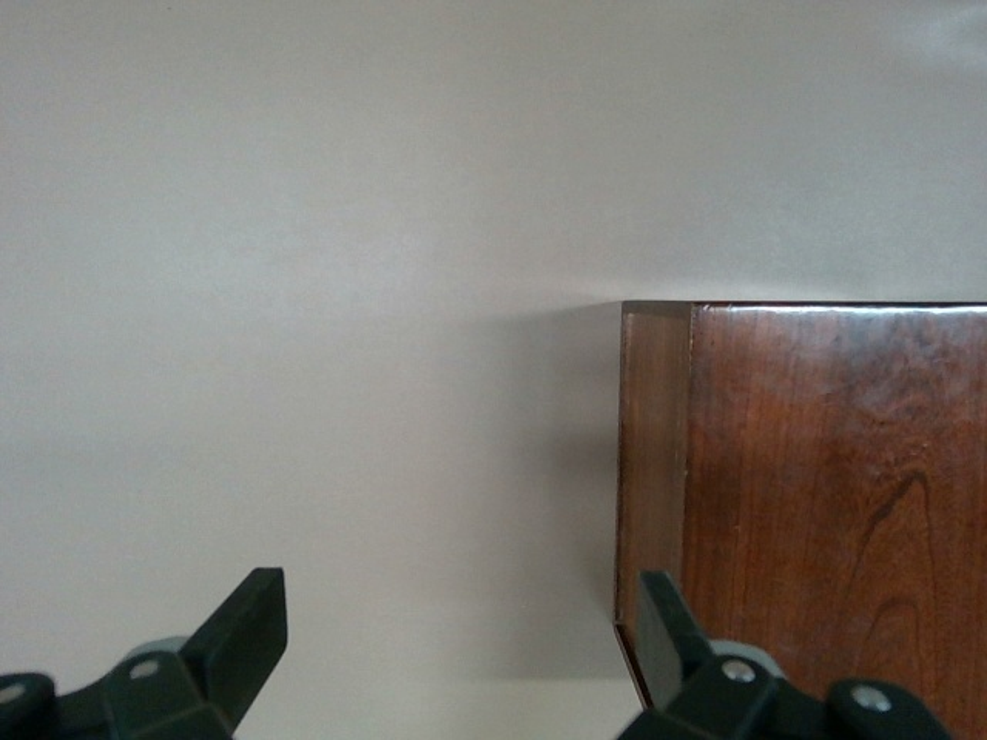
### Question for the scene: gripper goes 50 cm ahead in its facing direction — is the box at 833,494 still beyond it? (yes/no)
no

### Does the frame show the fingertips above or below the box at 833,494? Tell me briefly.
The fingertips appear below the box at 833,494 in the frame.

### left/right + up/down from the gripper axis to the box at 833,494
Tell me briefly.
It's 23.6 cm right and 3.8 cm down.

